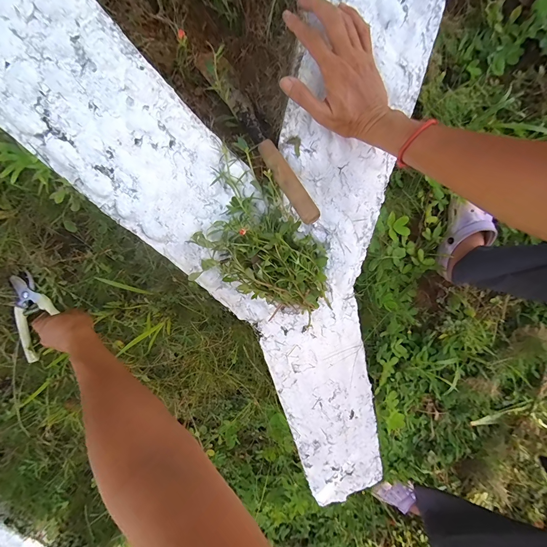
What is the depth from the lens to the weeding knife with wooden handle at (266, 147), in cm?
40.1
